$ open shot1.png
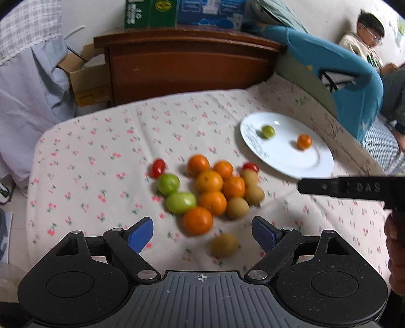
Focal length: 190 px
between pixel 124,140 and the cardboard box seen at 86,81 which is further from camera the cardboard box seen at 86,81
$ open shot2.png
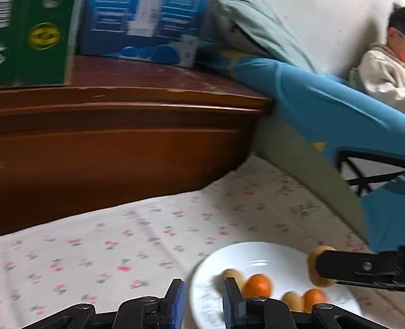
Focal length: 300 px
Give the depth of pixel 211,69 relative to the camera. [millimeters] ~609 millimeters
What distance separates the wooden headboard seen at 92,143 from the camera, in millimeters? ~371 millimeters
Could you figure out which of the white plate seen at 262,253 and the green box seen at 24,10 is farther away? the white plate
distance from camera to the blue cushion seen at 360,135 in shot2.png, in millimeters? ~337 millimeters
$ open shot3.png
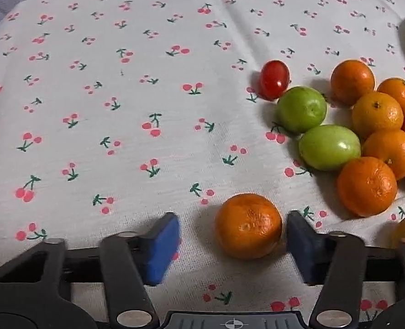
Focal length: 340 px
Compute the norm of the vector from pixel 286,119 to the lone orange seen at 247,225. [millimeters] ~77 millimeters
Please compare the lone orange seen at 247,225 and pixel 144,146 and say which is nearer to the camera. the lone orange seen at 247,225
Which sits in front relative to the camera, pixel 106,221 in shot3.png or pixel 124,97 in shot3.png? pixel 106,221 in shot3.png
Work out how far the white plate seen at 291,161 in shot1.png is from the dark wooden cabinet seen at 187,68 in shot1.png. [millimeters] ~324 millimeters
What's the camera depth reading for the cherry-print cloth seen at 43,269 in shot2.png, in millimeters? ~275 millimeters
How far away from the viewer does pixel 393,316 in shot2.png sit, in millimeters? ~289 millimeters
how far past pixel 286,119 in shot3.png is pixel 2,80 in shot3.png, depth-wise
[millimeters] ~40 millimeters
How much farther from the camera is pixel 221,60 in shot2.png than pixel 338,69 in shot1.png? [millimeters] 306 millimeters
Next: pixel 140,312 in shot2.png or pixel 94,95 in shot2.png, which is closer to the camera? pixel 140,312 in shot2.png
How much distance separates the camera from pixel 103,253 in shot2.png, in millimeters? ~319 millimeters
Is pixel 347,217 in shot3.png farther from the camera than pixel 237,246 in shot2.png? nope
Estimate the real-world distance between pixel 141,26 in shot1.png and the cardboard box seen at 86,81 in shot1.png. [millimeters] ~266 millimeters
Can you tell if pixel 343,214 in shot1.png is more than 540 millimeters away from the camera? nope
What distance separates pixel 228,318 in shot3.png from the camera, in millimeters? ~64 millimeters
